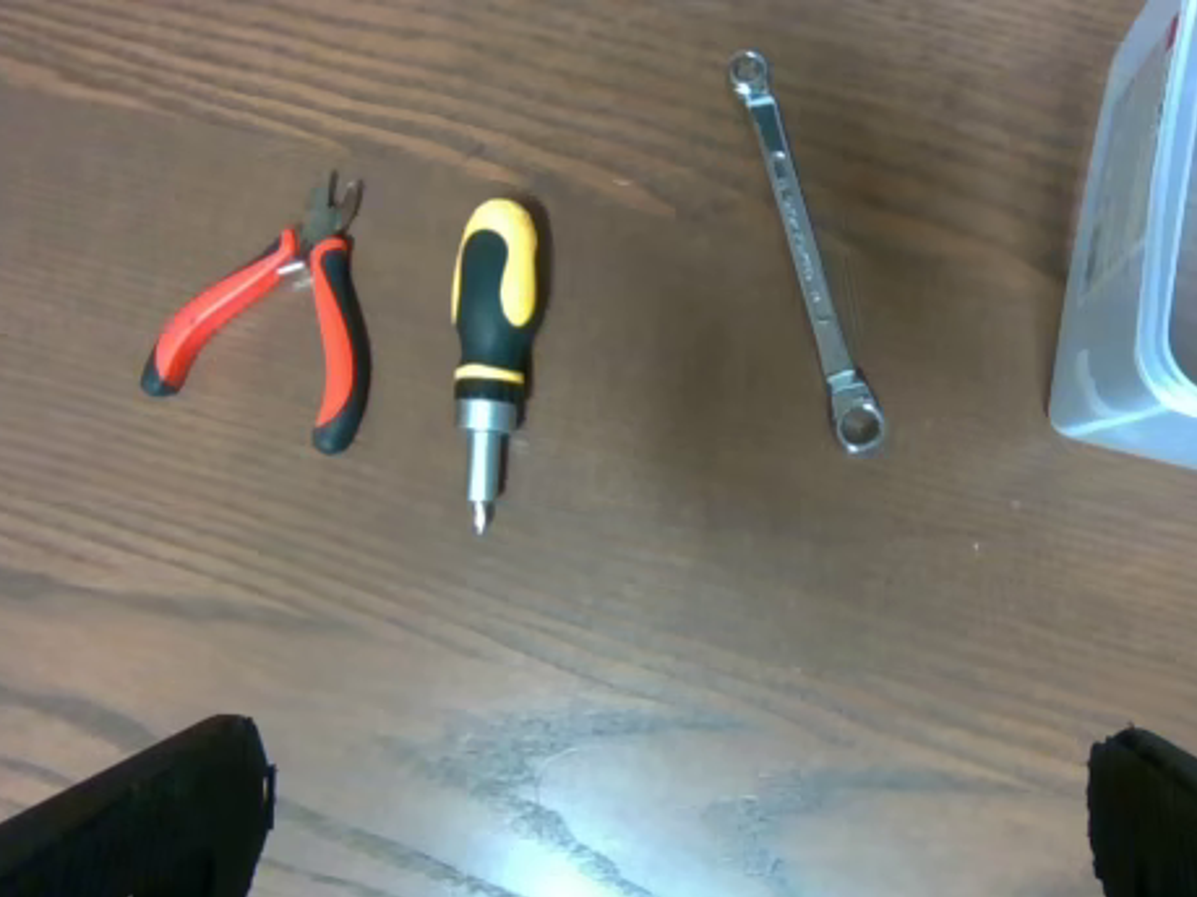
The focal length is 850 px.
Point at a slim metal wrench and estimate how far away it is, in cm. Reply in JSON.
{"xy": [859, 418], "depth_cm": 31.6}
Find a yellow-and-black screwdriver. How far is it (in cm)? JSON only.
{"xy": [494, 311], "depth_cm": 30.0}
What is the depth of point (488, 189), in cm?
33.4
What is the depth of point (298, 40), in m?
0.35
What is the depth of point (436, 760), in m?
0.30
